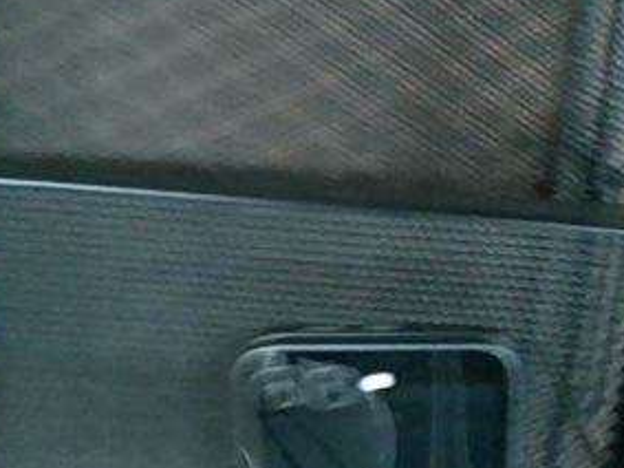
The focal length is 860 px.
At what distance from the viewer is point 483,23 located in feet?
1.091

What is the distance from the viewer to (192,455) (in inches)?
15.05

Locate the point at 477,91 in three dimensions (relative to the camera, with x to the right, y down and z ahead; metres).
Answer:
(0.066, -0.057, 0.340)

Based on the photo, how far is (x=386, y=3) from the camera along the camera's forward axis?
0.332m

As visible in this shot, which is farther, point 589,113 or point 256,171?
point 256,171

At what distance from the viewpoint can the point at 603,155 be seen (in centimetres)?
29.9

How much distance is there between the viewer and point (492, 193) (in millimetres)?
349

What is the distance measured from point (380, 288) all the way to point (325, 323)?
0.092 feet

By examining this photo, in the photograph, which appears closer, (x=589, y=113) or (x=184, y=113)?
(x=589, y=113)

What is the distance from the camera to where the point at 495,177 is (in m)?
0.348

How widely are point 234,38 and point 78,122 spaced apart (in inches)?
2.87

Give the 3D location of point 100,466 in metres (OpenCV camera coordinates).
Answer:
(-0.095, 0.104, 0.385)

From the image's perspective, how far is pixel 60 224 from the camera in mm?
353

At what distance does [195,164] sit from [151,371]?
93mm

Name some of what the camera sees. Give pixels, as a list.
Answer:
- mesh basket (283, 23)

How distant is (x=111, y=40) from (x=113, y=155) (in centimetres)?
4.6

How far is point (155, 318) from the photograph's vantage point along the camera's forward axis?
1.197ft
